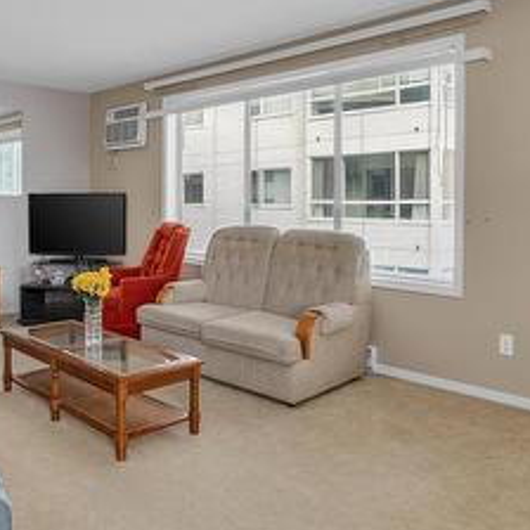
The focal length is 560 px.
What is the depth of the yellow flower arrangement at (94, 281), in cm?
315.0
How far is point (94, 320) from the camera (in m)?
3.227
